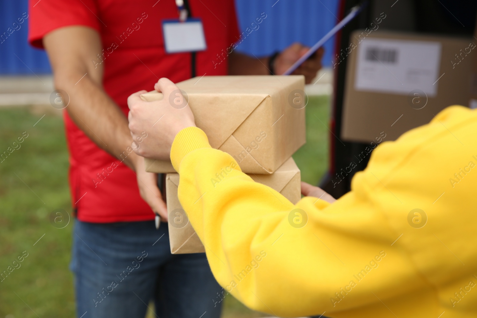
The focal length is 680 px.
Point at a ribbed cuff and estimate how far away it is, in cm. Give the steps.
Pixel: (187, 144)
Endpoints: (170, 159), (201, 130)
Span in pixels = √((201 - 170)² + (159 - 130)²) = 42 px
True span ≈ 7.0 cm
Distance = focal length × true span / span in pixels = 680 × 7.0 / 42 = 113.3 cm
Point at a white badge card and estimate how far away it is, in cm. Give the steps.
Pixel: (183, 35)
Endpoints: (162, 33), (205, 37)
Span in pixels = √((205 - 162)² + (37 - 33)²) = 43 px
True span ≈ 9.6 cm
Distance = focal length × true span / span in pixels = 680 × 9.6 / 43 = 151.8 cm
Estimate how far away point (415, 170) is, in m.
0.925
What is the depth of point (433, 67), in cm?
201.7
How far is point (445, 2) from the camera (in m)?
2.062
